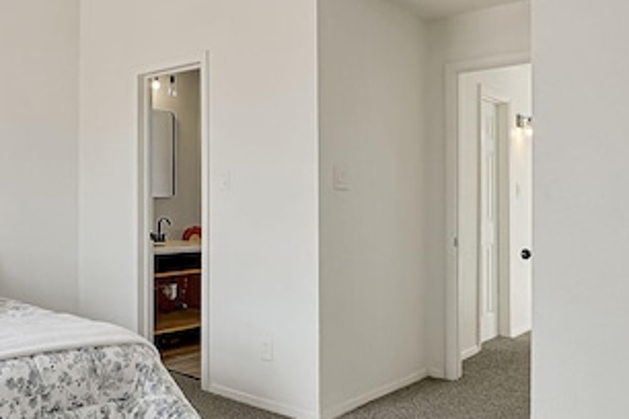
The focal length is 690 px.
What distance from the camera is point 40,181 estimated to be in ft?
15.3

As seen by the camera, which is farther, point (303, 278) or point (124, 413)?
point (303, 278)

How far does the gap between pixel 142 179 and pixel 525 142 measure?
3.25 meters

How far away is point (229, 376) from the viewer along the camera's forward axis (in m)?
4.04

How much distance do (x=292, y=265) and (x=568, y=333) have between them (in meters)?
1.38

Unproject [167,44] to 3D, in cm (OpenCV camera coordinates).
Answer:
(-93, -105, 426)

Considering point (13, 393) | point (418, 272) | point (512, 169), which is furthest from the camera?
point (512, 169)

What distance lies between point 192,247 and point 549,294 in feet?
9.73

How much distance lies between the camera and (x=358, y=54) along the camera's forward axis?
3.92 meters

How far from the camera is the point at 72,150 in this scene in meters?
4.86

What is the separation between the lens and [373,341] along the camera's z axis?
4.11 meters

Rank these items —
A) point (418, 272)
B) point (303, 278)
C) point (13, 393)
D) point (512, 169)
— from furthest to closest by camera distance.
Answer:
1. point (512, 169)
2. point (418, 272)
3. point (303, 278)
4. point (13, 393)

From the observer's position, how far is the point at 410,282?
4.49 meters

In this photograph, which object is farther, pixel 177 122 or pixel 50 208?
pixel 177 122

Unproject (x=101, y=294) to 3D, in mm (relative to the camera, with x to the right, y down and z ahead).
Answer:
(-1523, 612, 4749)

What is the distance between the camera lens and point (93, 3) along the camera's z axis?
15.7ft

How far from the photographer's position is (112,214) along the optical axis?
465 centimetres

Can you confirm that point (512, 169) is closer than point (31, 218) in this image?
No

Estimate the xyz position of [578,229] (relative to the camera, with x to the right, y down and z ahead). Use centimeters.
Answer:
(99, 7, 287)

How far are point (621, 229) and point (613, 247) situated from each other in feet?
0.24

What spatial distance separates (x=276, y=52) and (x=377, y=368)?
1911 millimetres

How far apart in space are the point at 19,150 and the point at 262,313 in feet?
6.97

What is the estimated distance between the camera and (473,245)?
16.8 feet
